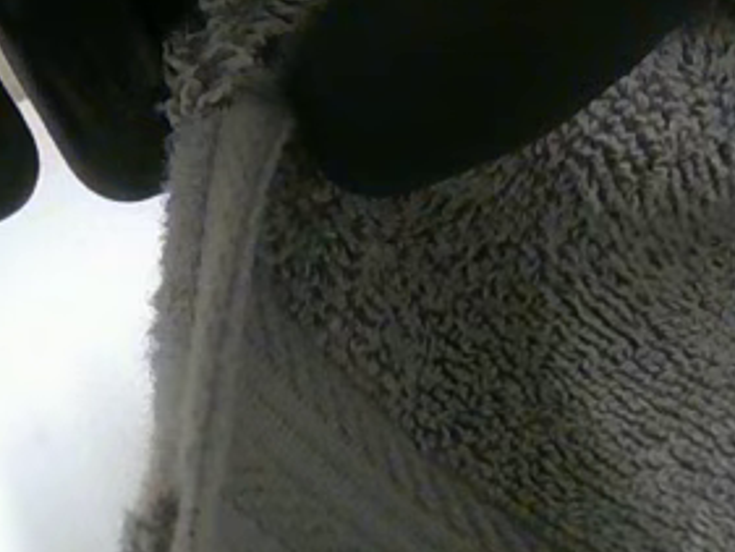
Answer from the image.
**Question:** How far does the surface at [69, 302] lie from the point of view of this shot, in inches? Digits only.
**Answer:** 13.7

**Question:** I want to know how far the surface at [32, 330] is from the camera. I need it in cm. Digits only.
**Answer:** 34.2

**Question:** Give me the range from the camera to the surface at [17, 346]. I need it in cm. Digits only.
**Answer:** 33.5

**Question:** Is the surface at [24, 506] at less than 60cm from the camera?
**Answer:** Yep

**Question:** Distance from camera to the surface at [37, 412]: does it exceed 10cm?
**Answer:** Yep

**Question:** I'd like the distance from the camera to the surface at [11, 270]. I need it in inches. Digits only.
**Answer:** 15.3

